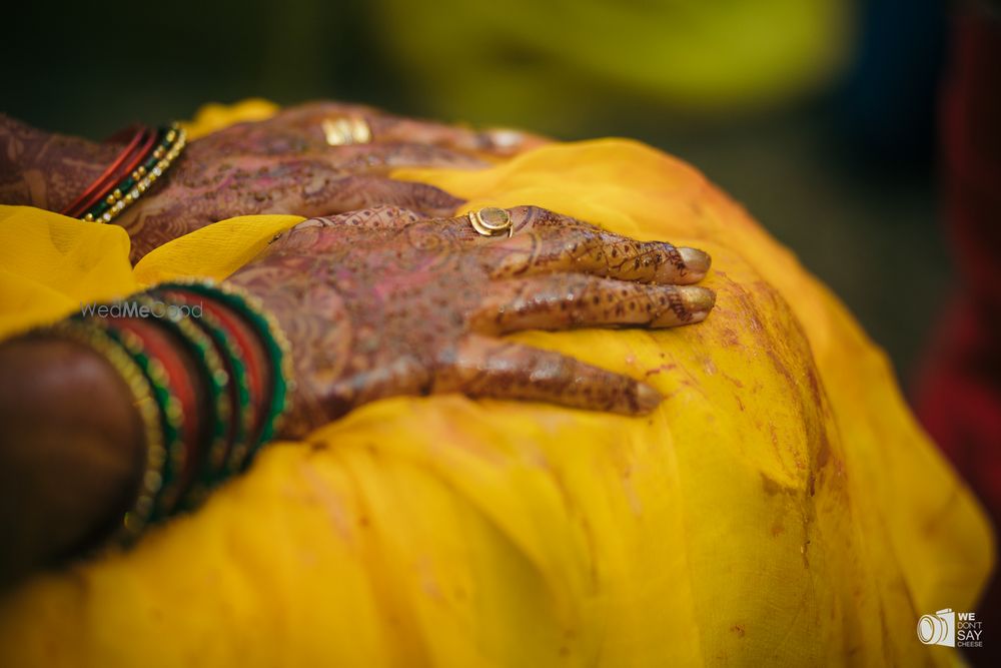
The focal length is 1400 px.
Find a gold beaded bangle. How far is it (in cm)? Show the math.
Location: (140, 406)
Edges: (98, 327), (148, 520)
Span in the image = √((148 − 98)² + (520 − 327)²) = 199 px
Actual span ≈ 6.0 cm
Distance from the camera = focal length × actual span ÷ span in the image = 1400 × 6.0 ÷ 199 = 42.2 cm
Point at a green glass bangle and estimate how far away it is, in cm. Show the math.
Location: (213, 388)
Edges: (181, 303), (185, 504)
Span in the image = √((185 − 181)² + (504 − 303)²) = 201 px
Actual span ≈ 6.2 cm
Distance from the camera = focal length × actual span ÷ span in the image = 1400 × 6.2 ÷ 201 = 43.2 cm
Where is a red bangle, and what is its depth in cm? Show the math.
Location: (185, 398)
Edges: (155, 323), (173, 508)
Span in the image = √((173 − 155)² + (508 − 323)²) = 186 px
Actual span ≈ 5.7 cm
Distance from the camera = focal length × actual span ÷ span in the image = 1400 × 5.7 ÷ 186 = 42.9 cm
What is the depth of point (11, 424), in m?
0.403
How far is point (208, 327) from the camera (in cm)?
43.9
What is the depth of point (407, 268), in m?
0.480
